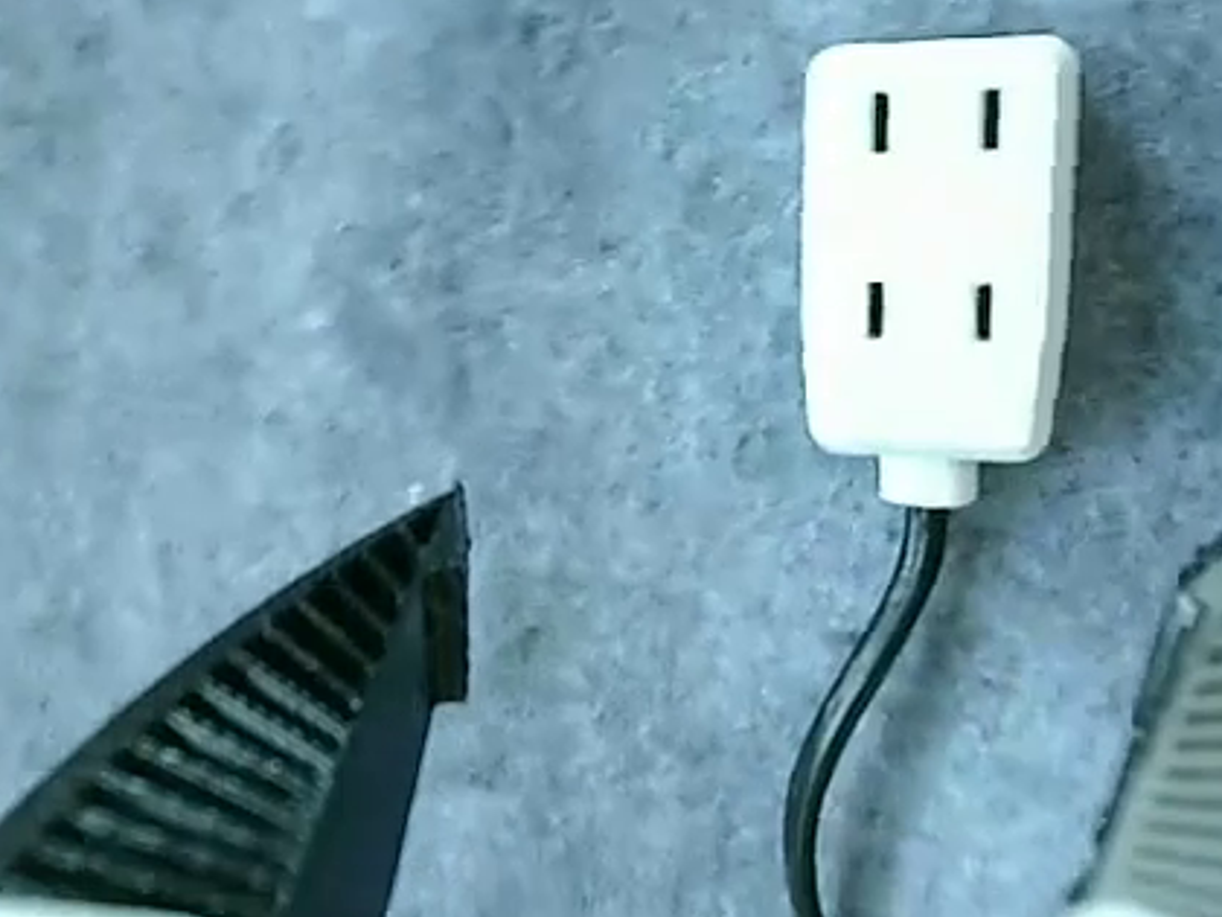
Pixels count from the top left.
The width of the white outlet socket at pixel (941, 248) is 2.8cm.
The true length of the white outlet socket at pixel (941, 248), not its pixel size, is 4.5cm.
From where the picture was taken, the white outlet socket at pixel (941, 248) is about 14.0cm away.
